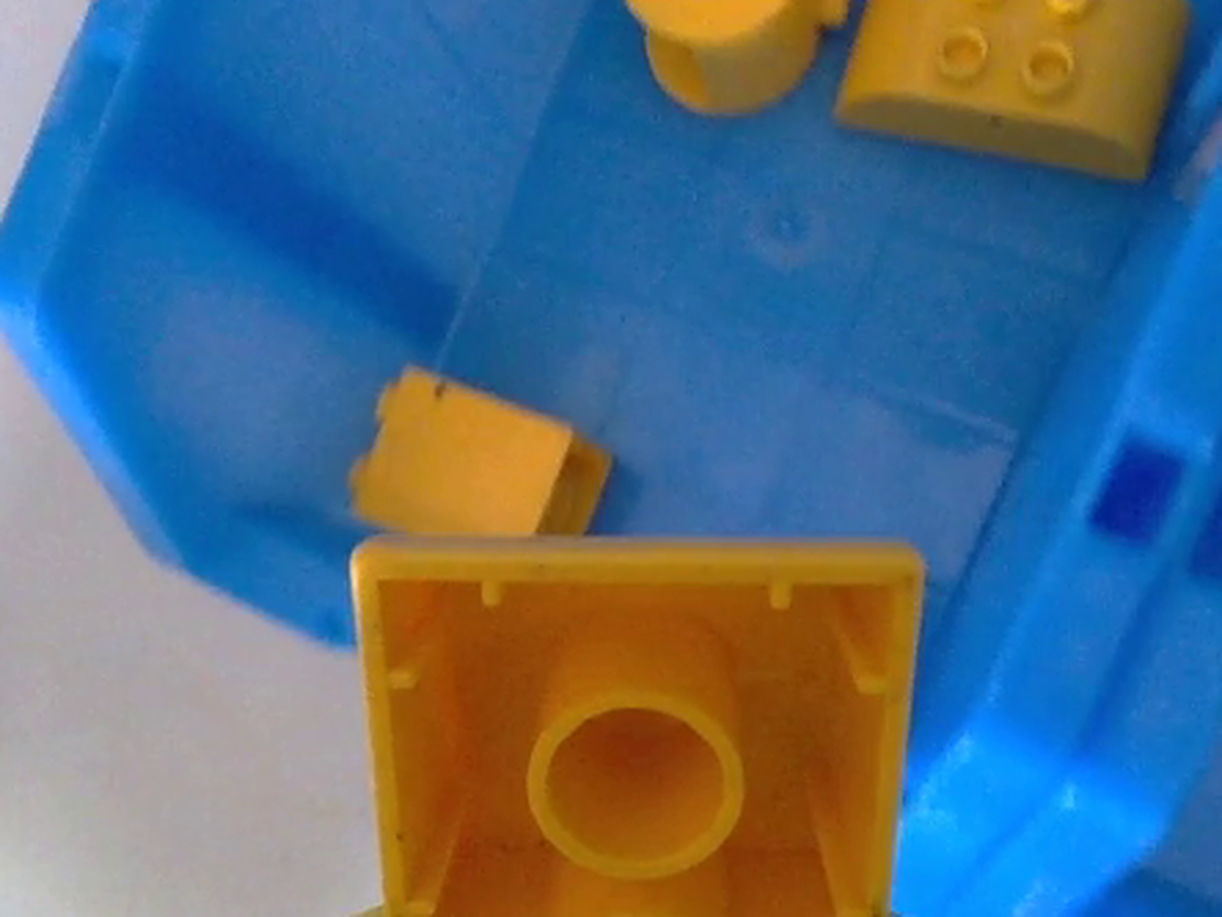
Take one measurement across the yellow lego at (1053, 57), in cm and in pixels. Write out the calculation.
Actual span: about 6.0 cm
Endpoints: (863, 21), (1172, 80)
Span in the image = sqrt((1172 - 863)^2 + (80 - 21)^2) = 315 px
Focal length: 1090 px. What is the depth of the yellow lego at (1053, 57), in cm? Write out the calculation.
Depth = focal length * actual span / span in the image = 1090 * 6.0 / 315 = 20.8 cm
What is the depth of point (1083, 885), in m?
0.12
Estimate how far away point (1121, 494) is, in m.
0.11
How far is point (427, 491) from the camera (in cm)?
21.2
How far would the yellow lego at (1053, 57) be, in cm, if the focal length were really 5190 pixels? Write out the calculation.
Depth = focal length * actual span / span in the image = 5190 * 6.0 / 315 = 98.9 cm
